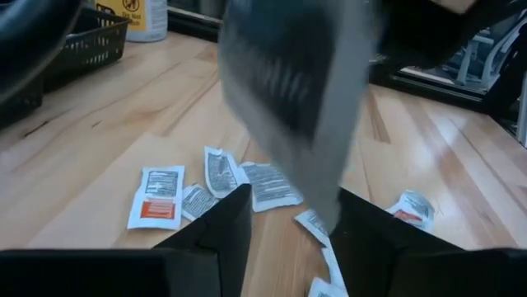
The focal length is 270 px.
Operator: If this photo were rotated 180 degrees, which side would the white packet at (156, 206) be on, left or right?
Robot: Right.
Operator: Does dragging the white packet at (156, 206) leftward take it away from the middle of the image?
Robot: Yes.
